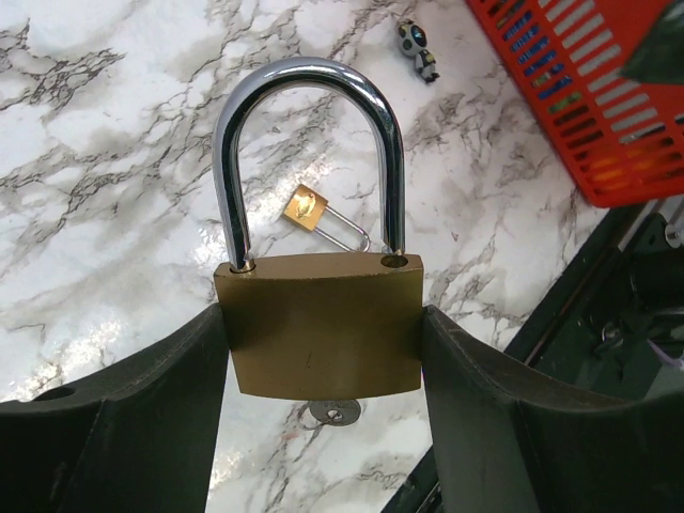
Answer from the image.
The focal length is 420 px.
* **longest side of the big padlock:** 10.8 cm
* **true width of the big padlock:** 5.4 cm
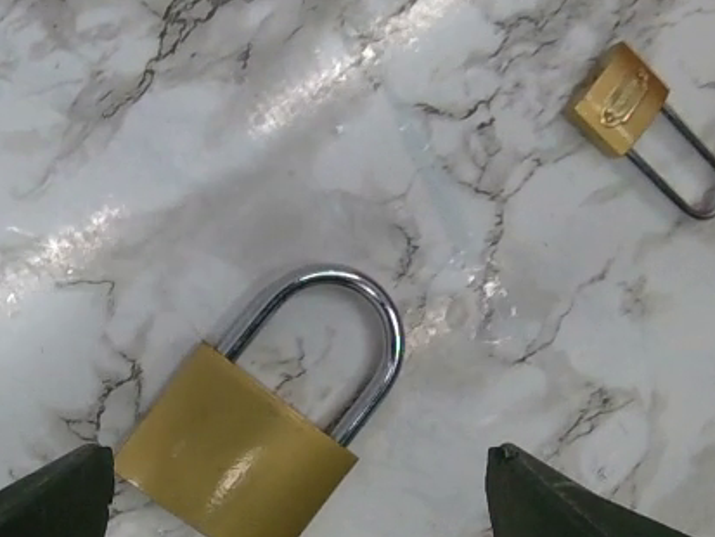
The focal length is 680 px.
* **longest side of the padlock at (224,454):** 10.1 cm
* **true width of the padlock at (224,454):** 6.4 cm
